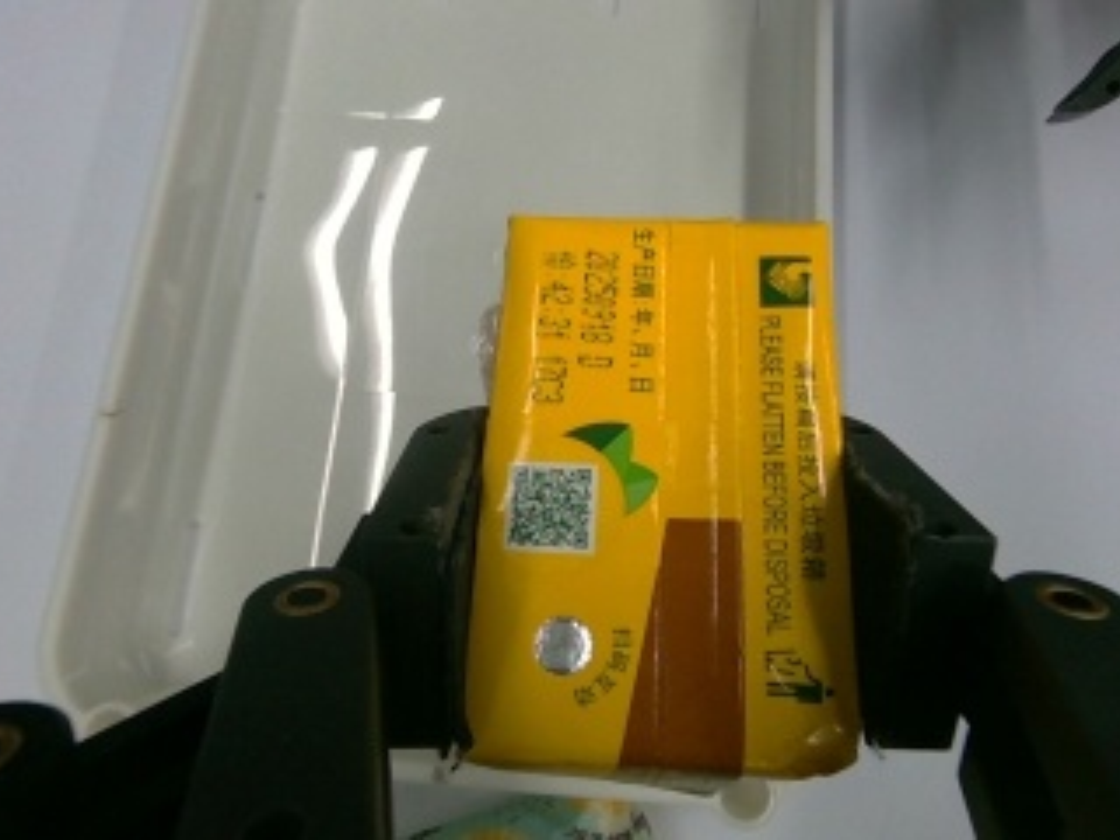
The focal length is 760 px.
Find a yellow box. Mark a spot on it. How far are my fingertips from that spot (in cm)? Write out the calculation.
Where the fingertips would meet: pixel (639, 470), depth ≈ 11.4 cm
Yellow box: pixel (659, 666), depth ≈ 8.0 cm
Forward = object depth − fingertip depth = 8.0 − 11.4 = -3.4 cm
Right of the fingertips ≈ -0.1 cm
Down from the fingertips ≈ 1.8 cm
Total distance = √(forward² + right² + down²) = √((-3.4)² + (-0.1)² + 1.8²) = 3.8 cm
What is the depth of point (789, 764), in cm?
7.7
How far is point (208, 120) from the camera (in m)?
0.25
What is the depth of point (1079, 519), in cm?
24.1
